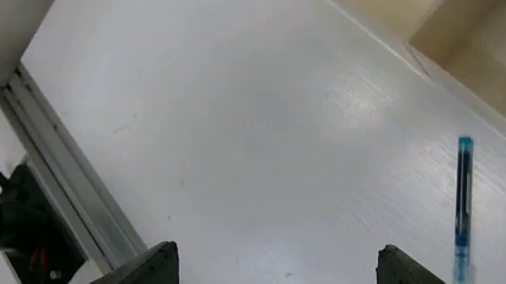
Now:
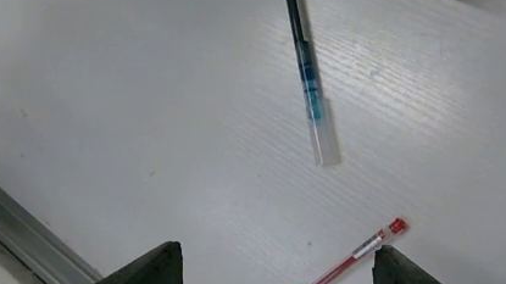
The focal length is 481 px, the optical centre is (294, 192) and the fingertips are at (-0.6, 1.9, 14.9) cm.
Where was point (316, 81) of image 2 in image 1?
[467, 248]
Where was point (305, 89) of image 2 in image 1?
[456, 253]
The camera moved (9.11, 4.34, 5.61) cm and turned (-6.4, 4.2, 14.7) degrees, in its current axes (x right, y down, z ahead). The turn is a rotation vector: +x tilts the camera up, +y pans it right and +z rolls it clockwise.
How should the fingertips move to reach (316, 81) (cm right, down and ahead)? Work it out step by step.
Same point in image 1: (467, 248)
Lens distortion: small
Without the rotation = (467, 248) rotated by (6.4, -4.2, -14.7) degrees = (430, 154)
Disparity in x = 430 − 316 = 114 px
Pixels from centre = 430 − 294 = 136 px
Depth = (focal length × move right − pixels from centre × move ahead) ÷ disparity = (481 × 9.11 − 136 × 5.61) ÷ 114 = (4381.91 − 762.96) ÷ 114 = 3618.95 ÷ 114 = 31.7 cm
Right of the camera = (x − centre x) × depth ÷ focal length = (316 − 294) × 31.7 ÷ 481 = 1.4 cm
Down from the camera = (y − centre y) × depth ÷ focal length = (81 − 192) × 31.7 ÷ 481 = -7.3 cm
From the fingertips = (right, down, depth) − fingertips = (1.4, -7.3, 31.7) − (-0.6, 1.9, 14.9) = (2.0, -9.2, 16.8) cm
Would the fingertips close on that exact spot? no
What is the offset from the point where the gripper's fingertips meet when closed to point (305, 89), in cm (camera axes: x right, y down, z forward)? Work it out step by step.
Same point in image 1: (456, 253)
Lens distortion: small
Without the rotation = (456, 253) rotated by (6.4, -4.2, -14.7) degrees = (421, 161)
Disparity in x = 421 − 305 = 116 px
Pixels from centre = 421 − 294 = 127 px
Depth = (focal length × move right − pixels from centre × move ahead) ÷ disparity = (481 × 9.11 − 127 × 5.61) ÷ 116 = (4381.91 − 712.47) ÷ 116 = 3669.44 ÷ 116 = 31.6 cm
Right of the camera = (x − centre x) × depth ÷ focal length = (305 − 294) × 31.6 ÷ 481 = 0.7 cm
Down from the camera = (y − centre y) × depth ÷ focal length = (89 − 192) × 31.6 ÷ 481 = -6.8 cm
From the fingertips = (right, down, depth) − fingertips = (0.7, -6.8, 31.6) − (-0.6, 1.9, 14.9) = (1.3, -8.7, 16.7) cm
Would the fingertips close on that exact spot? no
